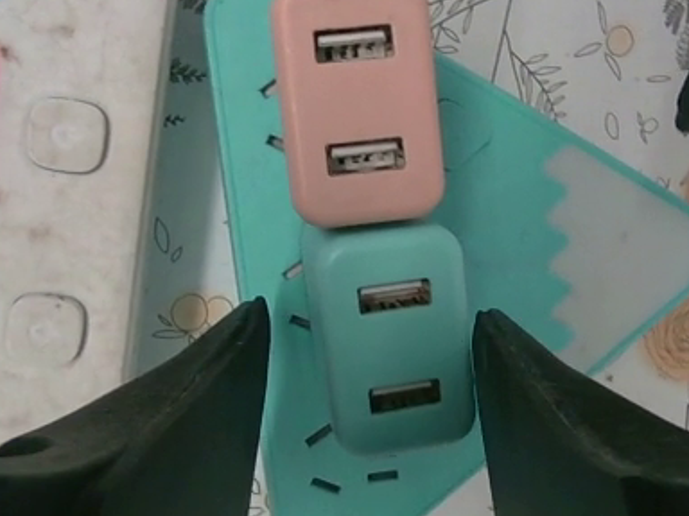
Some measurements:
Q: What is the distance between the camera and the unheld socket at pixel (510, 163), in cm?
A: It's about 16.1 cm away.
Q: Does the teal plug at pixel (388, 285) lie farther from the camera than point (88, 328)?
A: no
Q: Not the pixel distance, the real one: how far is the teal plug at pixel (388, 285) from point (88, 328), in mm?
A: About 75 mm apart.
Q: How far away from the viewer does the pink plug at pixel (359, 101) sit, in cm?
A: Roughly 11.1 cm from the viewpoint.
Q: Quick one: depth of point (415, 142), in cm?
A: Roughly 11.4 cm from the viewpoint.
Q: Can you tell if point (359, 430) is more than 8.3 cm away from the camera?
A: yes
